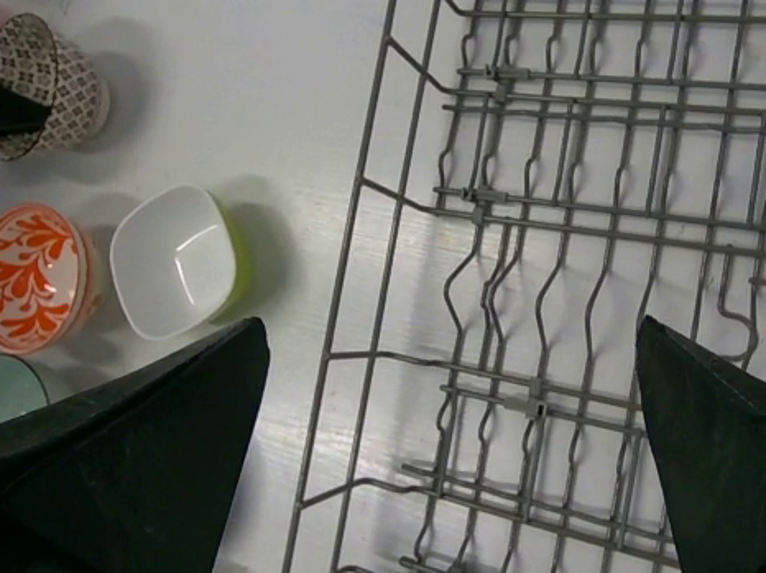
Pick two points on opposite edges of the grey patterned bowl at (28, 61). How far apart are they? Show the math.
True span ≈ 10.3 cm
Opposite edges: (41, 20), (50, 148)
Span in pixels = √((50 − 41)² + (148 − 20)²) = 128 px
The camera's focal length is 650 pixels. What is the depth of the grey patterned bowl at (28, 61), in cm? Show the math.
Distance from the camera = focal length × true span ÷ span in pixels = 650 × 10.3 ÷ 128 = 52.3 cm
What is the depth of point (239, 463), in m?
0.133
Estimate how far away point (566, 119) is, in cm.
41.9
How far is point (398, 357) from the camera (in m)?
0.431
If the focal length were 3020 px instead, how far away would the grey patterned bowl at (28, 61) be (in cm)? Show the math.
Distance from the camera = focal length × true span ÷ span in pixels = 3020 × 10.3 ÷ 128 = 243.0 cm
